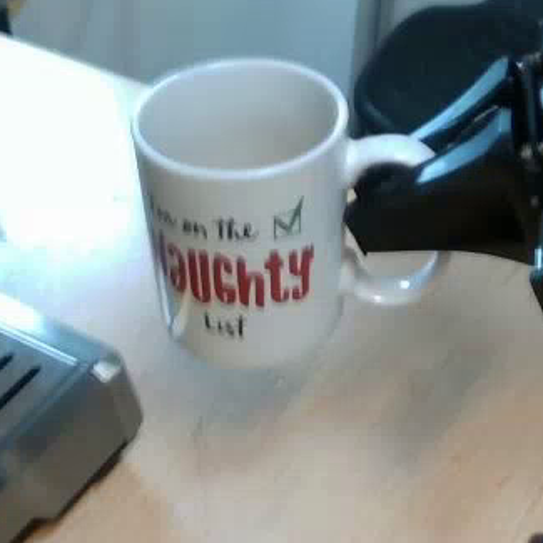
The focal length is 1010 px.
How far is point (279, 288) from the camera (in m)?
0.387
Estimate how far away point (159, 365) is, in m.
0.548
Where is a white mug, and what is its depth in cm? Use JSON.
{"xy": [238, 209], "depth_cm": 35.6}
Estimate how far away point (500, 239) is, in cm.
36.6
